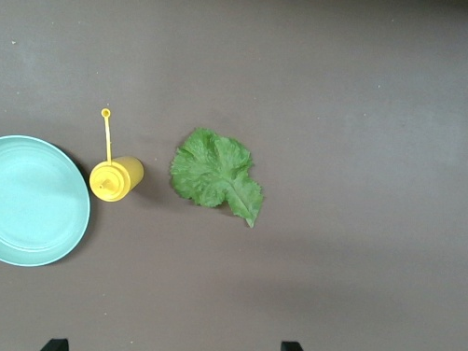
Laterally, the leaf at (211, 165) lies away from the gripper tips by 28 mm to the right.
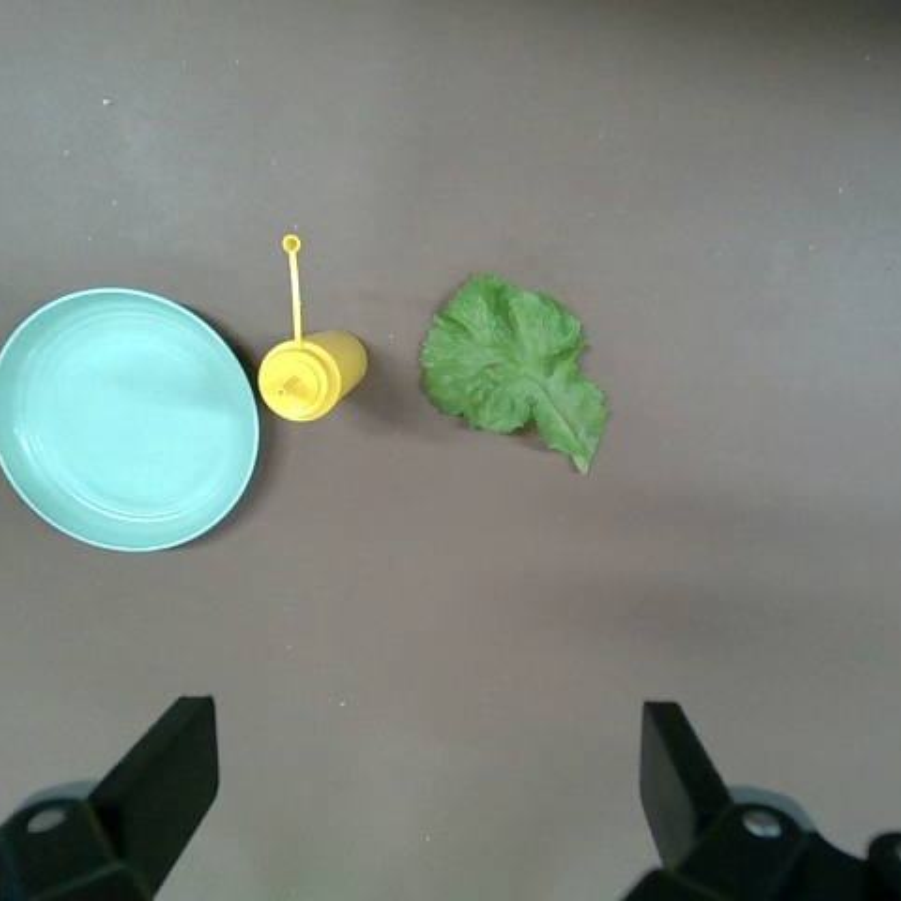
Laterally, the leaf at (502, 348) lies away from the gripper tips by 28 mm to the right.
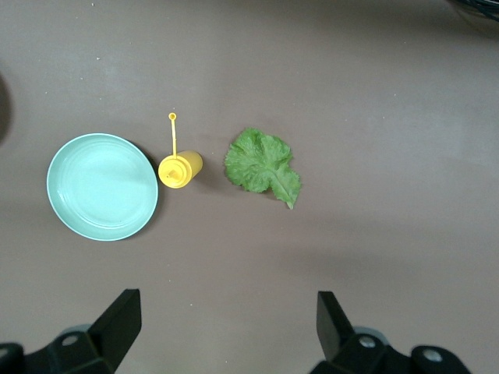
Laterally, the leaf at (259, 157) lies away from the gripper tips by 29 mm to the right.
